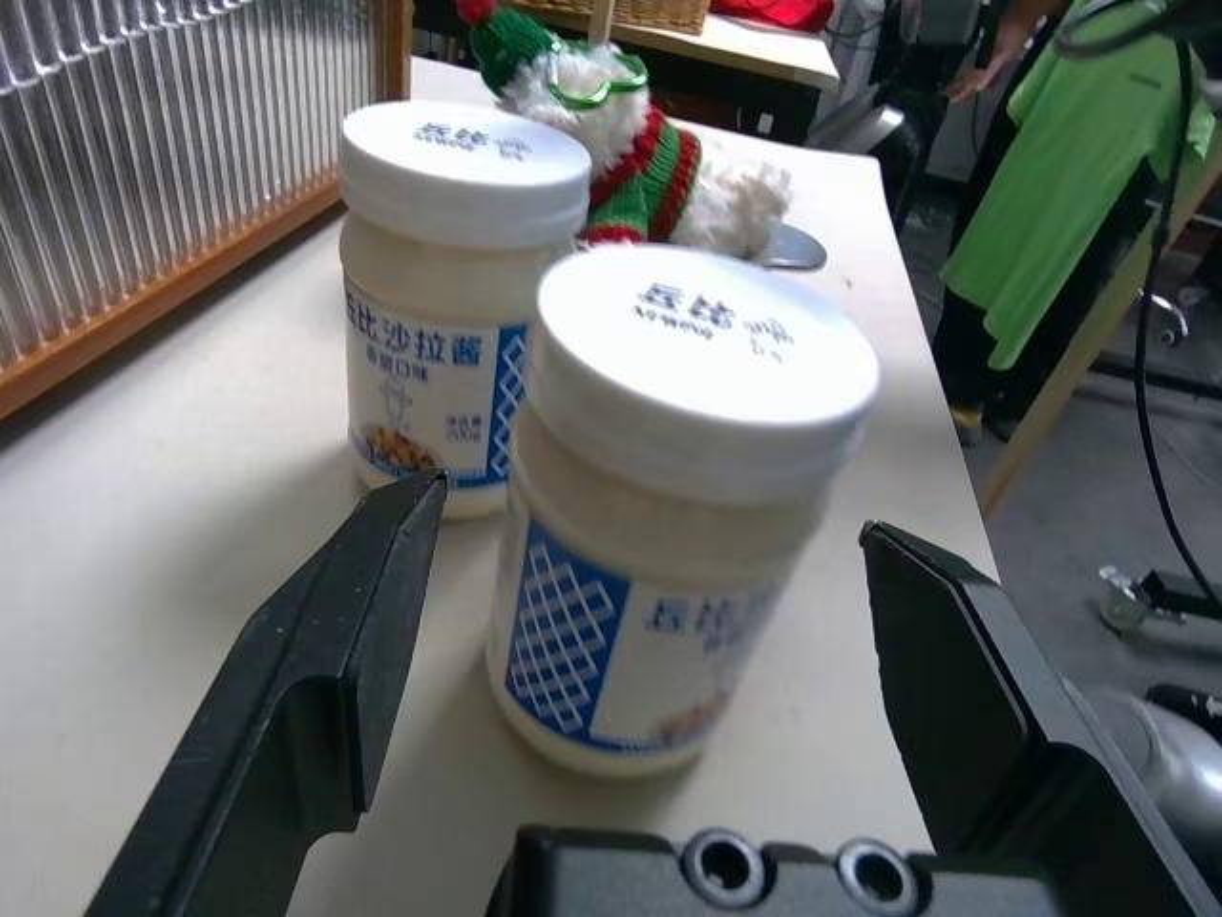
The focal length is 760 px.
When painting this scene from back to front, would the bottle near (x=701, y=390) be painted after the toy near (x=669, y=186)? yes
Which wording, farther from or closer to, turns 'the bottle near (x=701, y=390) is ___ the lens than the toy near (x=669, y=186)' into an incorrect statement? farther from
